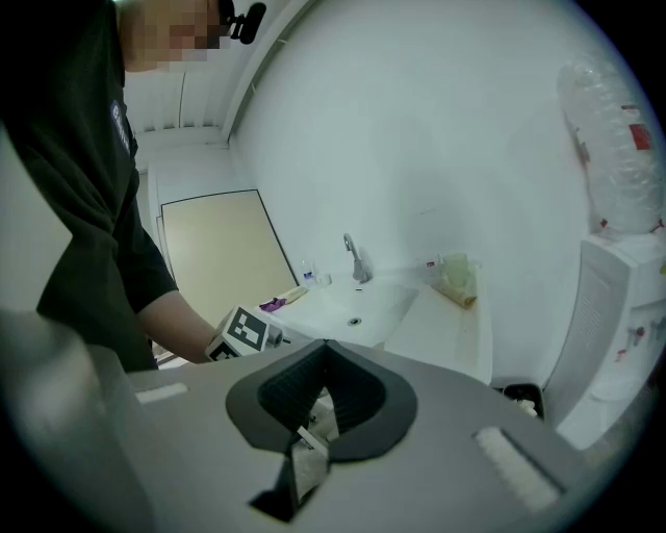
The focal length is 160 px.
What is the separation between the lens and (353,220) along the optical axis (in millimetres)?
802

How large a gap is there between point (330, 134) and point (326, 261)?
76.5cm

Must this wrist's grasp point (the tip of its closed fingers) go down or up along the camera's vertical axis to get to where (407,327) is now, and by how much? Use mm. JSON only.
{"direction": "down", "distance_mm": 116}

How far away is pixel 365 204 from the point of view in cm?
72.6

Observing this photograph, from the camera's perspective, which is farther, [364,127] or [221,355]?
[364,127]

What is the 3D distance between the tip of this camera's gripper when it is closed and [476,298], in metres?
0.44

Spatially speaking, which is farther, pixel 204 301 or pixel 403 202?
pixel 204 301

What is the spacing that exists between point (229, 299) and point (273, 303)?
502 millimetres

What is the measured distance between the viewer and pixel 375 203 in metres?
0.69

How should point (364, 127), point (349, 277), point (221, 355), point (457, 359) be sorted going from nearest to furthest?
1. point (221, 355)
2. point (457, 359)
3. point (364, 127)
4. point (349, 277)

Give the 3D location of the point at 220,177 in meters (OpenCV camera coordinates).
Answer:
(-1.251, -0.962, 1.412)

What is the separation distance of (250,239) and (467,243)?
145.5cm

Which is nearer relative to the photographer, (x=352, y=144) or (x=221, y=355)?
(x=221, y=355)

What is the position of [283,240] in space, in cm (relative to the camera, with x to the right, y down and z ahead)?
(-42.7, -19.7, 134.9)

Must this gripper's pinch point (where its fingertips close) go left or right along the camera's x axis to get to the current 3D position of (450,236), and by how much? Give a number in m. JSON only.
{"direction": "right", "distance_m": 0.465}

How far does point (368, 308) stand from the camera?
0.73m

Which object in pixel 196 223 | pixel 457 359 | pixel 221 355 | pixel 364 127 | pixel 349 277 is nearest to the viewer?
pixel 221 355

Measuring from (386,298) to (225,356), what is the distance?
631 mm

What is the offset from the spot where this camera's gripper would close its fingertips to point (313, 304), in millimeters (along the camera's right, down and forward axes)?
(-96, 182, 764)

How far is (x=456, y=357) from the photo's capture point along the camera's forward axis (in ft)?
0.71

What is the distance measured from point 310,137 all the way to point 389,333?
43.73 inches

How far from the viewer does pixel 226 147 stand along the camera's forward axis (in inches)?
58.68

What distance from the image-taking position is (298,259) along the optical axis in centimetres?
128.2

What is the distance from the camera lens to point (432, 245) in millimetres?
578

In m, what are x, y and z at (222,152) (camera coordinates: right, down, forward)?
(-1.343, -1.358, 1.452)

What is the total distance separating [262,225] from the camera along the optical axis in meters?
1.36

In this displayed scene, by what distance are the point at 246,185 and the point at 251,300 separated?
1.25m
